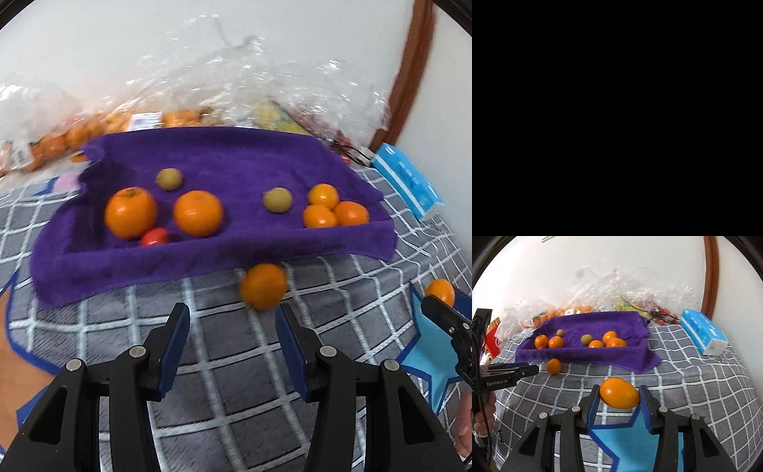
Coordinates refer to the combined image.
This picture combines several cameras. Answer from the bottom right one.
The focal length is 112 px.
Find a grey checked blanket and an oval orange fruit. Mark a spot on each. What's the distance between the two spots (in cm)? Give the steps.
Grey checked blanket: pixel (690, 381), depth: about 16.0 cm
Oval orange fruit: pixel (619, 393), depth: about 10.0 cm
Difference in the image plane: about 12.0 cm
Depth difference = 16.0 - 10.0 = 6.0 cm
Distance = sqrt(difference in the image plane^2 + depth difference^2) = sqrt(12.0^2 + 6.0^2) = 13.4 cm
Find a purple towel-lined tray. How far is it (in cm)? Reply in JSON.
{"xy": [590, 354], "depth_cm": 20.4}
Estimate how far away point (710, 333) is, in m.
0.19
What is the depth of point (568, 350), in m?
0.20
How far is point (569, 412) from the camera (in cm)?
6.9
